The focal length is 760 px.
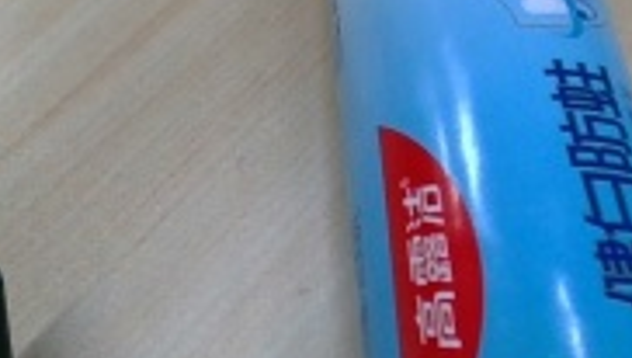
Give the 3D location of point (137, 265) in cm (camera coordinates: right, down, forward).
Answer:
(-2.8, 1.3, 11.3)

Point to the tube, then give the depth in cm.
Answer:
[512,189], 8.2 cm

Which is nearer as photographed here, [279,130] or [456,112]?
[456,112]

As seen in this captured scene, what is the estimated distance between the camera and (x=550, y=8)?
99mm

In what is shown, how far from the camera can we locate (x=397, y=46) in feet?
0.337

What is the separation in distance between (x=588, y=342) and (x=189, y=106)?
8.2 cm

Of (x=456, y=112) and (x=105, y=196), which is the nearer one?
(x=456, y=112)

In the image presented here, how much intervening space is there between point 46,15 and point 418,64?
0.253 ft

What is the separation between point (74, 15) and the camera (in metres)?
0.141

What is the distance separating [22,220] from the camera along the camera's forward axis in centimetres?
11.6

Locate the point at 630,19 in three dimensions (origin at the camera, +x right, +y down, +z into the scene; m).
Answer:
(0.059, -0.029, 0.150)

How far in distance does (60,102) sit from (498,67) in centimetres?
7.5

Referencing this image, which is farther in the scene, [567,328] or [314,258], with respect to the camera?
[314,258]

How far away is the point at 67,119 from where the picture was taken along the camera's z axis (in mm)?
128

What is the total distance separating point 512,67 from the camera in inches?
3.66

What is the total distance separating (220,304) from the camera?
0.364ft

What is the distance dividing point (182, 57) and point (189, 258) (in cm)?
4.1

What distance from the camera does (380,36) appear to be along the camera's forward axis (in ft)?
0.348
